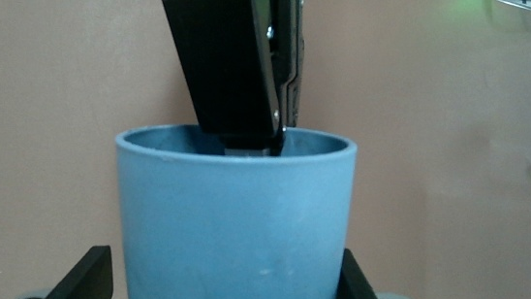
**up or down in the picture so the gripper points at the light-blue cup at pixel (x=234, y=240)**
up

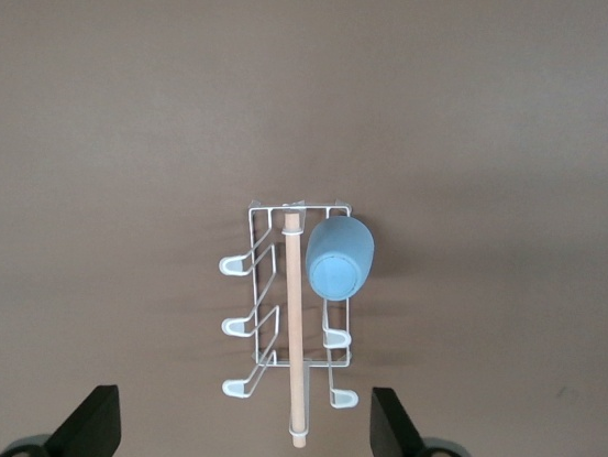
**up or down in the picture so the gripper points at the light-blue cup at pixel (x=340, y=246)**
up

